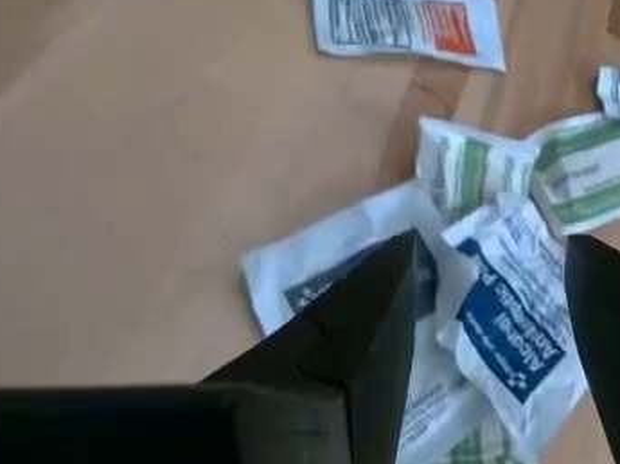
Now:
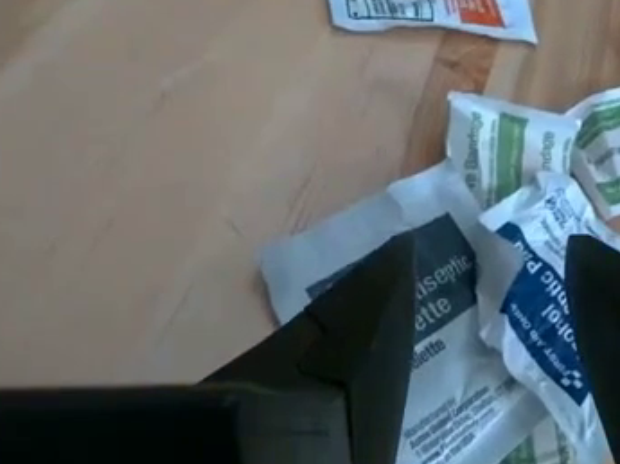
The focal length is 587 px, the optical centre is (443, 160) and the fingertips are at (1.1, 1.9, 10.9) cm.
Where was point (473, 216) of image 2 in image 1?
[437, 231]
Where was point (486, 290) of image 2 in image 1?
[444, 299]
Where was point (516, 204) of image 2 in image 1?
[477, 221]
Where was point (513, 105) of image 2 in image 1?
[478, 131]
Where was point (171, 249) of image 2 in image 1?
[163, 255]
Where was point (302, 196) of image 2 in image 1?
[283, 209]
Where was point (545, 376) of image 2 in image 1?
[493, 376]
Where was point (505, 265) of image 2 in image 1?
[463, 277]
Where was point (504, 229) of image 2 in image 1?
[464, 244]
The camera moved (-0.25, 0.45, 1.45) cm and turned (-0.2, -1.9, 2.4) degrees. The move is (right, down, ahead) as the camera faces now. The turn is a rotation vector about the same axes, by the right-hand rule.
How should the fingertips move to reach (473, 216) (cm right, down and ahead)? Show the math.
Same point in image 1: (437, 231)
Lens distortion: small
With the camera's turn undone = (437, 231) rotated by (0.2, 1.9, -2.4) degrees = (459, 229)
Parallax in x = 459 − 473 = -14 px
Pixels from centre = 459 − 443 = 16 px
Depth = (focal length × move right − pixels from centre × move ahead) ÷ parallax = (587 × (-0.25) − 16 × 1.45) ÷ (-14) = (-146.75 − 23.2) ÷ (-14) = -169.95 ÷ (-14) = 12.1 cm
Right of the camera = (x − centre x) × depth ÷ focal length = (473 − 443) × 12.1 ÷ 587 = 0.6 cm
Down from the camera = (y − centre y) × depth ÷ focal length = (216 − 160) × 12.1 ÷ 587 = 1.2 cm
From the fingertips = (right, down, depth) − fingertips = (0.6, 1.2, 12.1) − (1.1, 1.9, 10.9) = (-0.5, -0.7, 1.2) cm
Between the fingers? maybe
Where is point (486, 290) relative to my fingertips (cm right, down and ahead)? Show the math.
Same point in image 1: (444, 299)
Lens distortion: small, but the shift is too small to rely on once the turn is undone
Depth by eye ≈ 12.0 cm
Right of the camera = (x − centre x) × depth ÷ focal length = (486 − 443) × 12.0 ÷ 587 = 0.9 cm
Down from the camera = (y − centre y) × depth ÷ focal length = (290 − 160) × 12.0 ÷ 587 = 2.7 cm
From the fingertips = (right, down, depth) − fingertips = (0.9, 2.7, 12.0) − (1.1, 1.9, 10.9) = (-0.2, 0.8, 1.1) cm
Between the fingers? maybe
